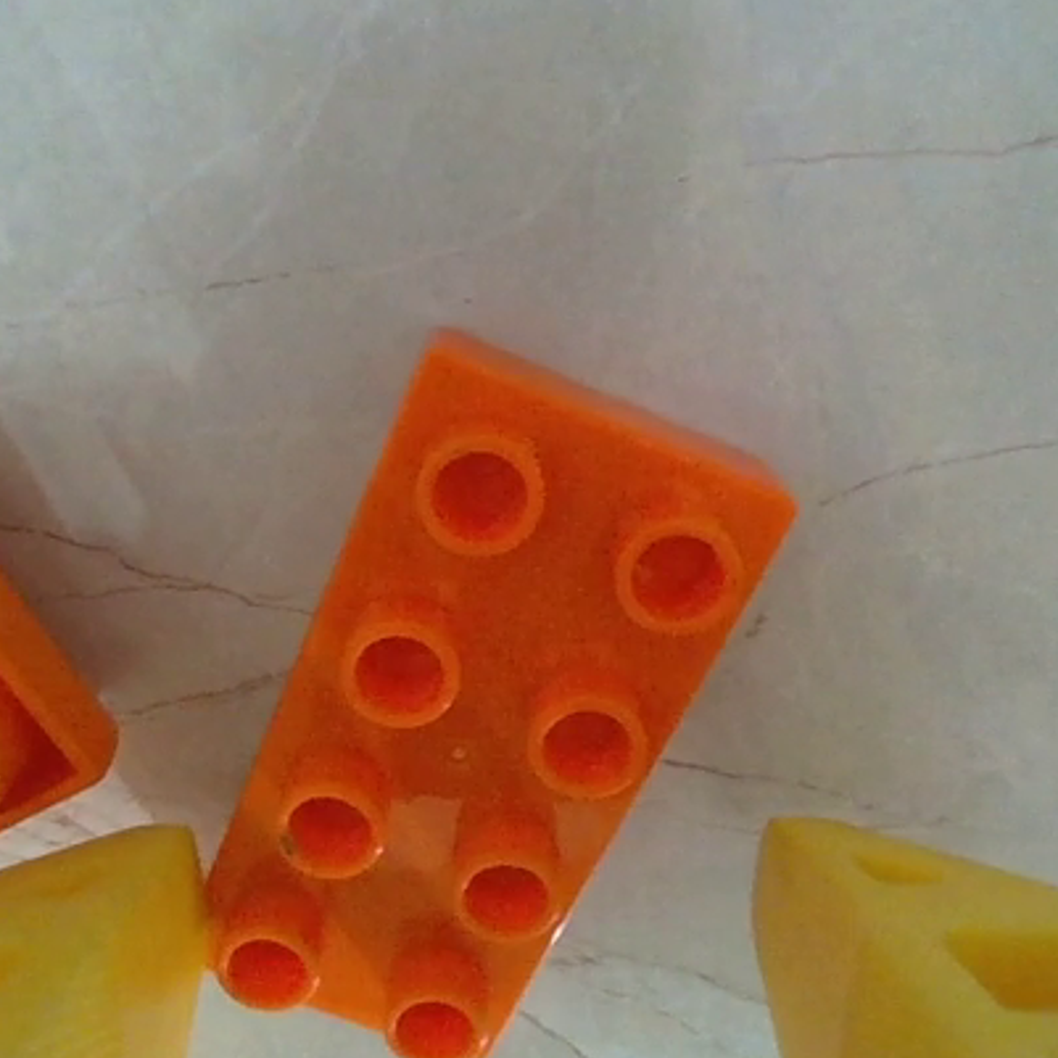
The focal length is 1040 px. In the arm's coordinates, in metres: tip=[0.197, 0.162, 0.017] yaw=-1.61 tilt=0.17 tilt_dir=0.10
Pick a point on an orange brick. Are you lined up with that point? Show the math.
Orange brick: at (486, 692)
Going straight down, the gripper lands at: (476, 874)
Error right in the picture ≈ 0.001 m
Error up in the picture ≈ 0.021 m
Picture right, in the arm's axes = (cos(yaw), sin(yaw)) = (cos(-1.61), sin(-1.61)) = (-0.039, -0.999)
Picture up, in the arm's axes = (-sin(yaw), cos(yaw)) = (0.999, -0.039)
Move = error right * picture right + error up * picture up = 0.001 * (-0.039, -0.999) + 0.021 * (0.999, -0.039) = (0.021, -0.002) m
Target = tip + move = (0.197, 0.162) + (0.021, -0.002) = (0.218, 0.160) m
Distance to move = sqrt(0.021^2 + (-0.002)^2) = 0.021 m
Lined up (within 0.02 m)? 0.021 >= 0.02, so no
